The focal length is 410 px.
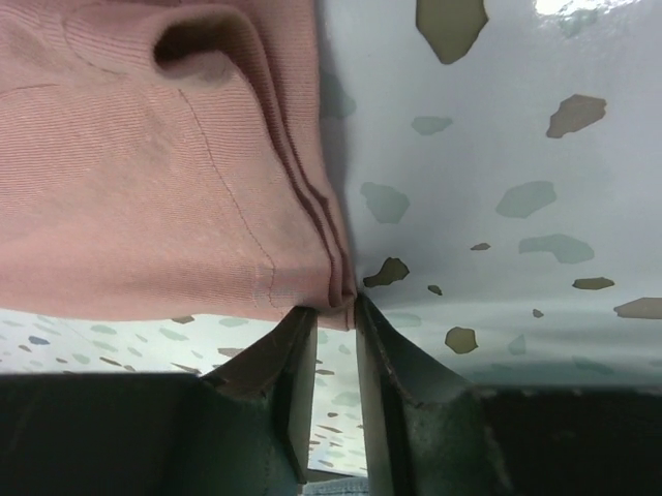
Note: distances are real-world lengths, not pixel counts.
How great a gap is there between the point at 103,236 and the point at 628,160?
0.156m

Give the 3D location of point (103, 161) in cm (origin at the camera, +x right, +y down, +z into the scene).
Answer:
(-6.5, -2.6, 11.1)

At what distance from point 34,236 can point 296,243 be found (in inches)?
4.11

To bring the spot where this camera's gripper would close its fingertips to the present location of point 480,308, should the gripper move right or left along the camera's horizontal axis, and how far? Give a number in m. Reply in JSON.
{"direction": "right", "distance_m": 0.050}

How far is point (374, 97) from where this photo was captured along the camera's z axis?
0.088 m

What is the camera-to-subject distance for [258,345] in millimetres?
96

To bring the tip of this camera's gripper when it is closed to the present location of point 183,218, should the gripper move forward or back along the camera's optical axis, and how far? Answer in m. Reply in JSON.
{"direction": "back", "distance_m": 0.025}

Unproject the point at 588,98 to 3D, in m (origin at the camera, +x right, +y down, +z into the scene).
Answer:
(0.049, -0.031, 0.079)

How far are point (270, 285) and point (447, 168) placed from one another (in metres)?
0.072

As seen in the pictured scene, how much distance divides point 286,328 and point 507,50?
3.19 inches

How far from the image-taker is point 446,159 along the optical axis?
0.096 m

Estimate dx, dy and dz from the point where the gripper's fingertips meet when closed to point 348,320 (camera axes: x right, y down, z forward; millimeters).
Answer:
(5, 7, 2)

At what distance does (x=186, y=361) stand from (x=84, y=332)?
0.061 metres

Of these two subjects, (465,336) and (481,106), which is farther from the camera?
(465,336)

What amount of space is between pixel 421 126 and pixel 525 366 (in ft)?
0.384

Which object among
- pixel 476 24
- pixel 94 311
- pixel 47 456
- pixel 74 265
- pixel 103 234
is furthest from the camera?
pixel 94 311

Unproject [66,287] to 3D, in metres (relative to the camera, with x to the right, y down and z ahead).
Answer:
(-0.119, 0.015, 0.176)

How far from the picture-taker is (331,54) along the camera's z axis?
82 mm

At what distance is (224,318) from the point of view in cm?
18.2

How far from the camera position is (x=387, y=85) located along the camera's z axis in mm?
85

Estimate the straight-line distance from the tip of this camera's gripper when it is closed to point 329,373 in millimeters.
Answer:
72

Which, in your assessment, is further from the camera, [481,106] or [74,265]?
[74,265]

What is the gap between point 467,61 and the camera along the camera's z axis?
0.078 meters

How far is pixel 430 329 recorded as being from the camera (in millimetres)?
155

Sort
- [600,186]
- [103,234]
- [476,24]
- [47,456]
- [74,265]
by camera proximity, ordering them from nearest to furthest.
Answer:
[47,456] → [476,24] → [600,186] → [103,234] → [74,265]

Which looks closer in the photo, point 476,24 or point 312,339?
point 476,24

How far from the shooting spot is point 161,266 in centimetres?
15.0
